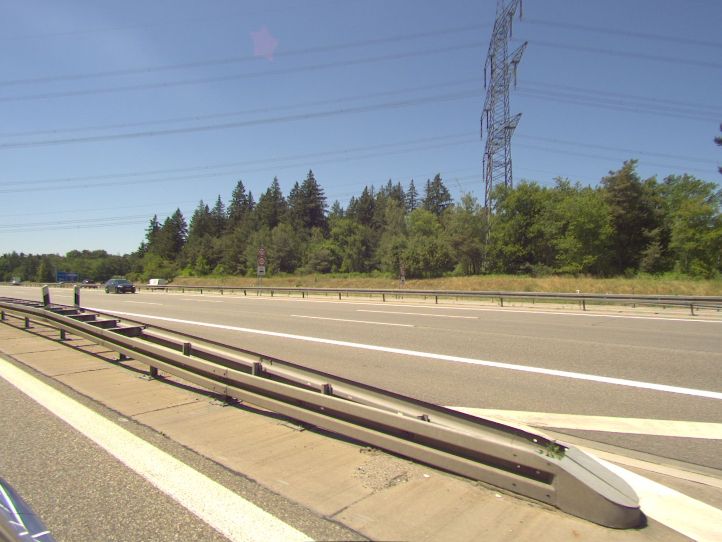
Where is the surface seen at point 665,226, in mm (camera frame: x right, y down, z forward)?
(40665, -5682, 60002)

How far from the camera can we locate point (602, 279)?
191ft

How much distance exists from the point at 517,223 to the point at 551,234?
5471 millimetres

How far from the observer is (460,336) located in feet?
36.8

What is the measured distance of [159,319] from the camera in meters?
16.8

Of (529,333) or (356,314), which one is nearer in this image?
(529,333)

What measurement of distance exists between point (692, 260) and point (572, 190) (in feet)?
55.6

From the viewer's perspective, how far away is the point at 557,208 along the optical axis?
59503 mm

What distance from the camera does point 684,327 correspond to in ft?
42.5

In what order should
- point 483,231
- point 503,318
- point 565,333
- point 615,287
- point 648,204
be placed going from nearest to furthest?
point 565,333 < point 503,318 < point 615,287 < point 648,204 < point 483,231

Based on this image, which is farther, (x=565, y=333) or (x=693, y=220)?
(x=693, y=220)

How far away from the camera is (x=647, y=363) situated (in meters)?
7.50

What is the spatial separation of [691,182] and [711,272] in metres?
21.8

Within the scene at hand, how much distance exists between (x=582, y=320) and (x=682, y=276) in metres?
47.5

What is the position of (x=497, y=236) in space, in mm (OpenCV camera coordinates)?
(20759, -5108, 68531)

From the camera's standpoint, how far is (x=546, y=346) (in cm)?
952

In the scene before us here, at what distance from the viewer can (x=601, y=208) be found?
55177mm

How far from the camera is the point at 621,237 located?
199ft

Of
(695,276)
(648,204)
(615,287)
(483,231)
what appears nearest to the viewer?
(615,287)

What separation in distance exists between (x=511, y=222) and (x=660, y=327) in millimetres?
55780

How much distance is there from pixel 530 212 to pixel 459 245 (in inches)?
446

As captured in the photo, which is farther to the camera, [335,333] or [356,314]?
[356,314]

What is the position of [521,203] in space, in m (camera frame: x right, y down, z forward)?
(23.75, -9.73, 66.50)
